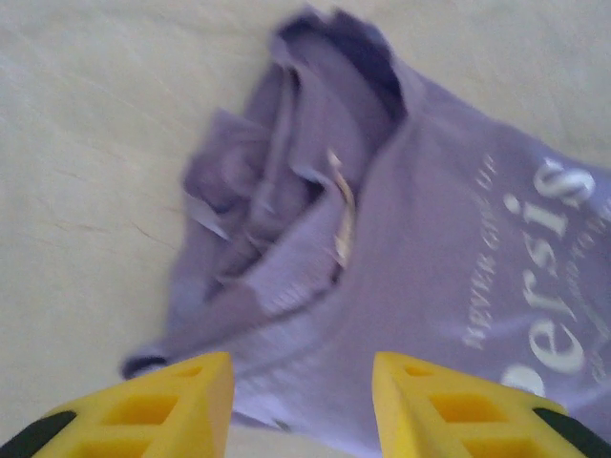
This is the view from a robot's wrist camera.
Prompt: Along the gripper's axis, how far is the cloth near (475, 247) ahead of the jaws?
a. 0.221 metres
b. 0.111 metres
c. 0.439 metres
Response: b. 0.111 metres

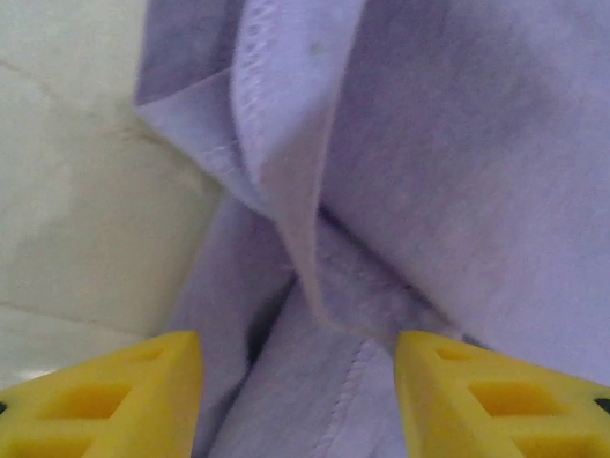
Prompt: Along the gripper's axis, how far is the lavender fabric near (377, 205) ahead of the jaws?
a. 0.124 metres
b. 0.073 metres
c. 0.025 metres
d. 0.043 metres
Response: c. 0.025 metres

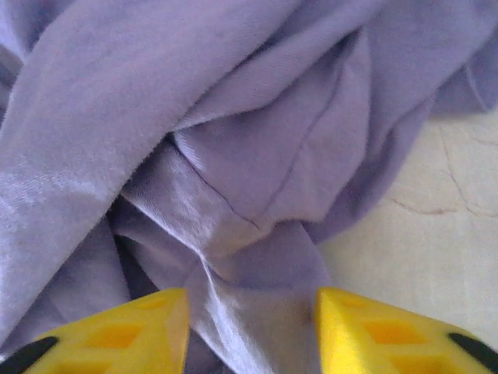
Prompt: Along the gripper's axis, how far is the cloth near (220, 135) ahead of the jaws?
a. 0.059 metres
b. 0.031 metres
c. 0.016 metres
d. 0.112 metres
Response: c. 0.016 metres

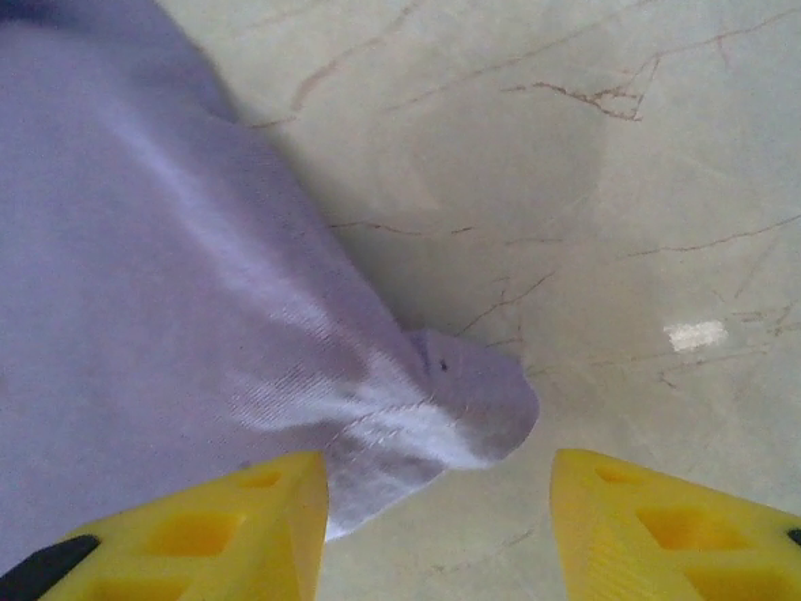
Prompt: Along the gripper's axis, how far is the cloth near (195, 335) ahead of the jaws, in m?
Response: 0.020 metres

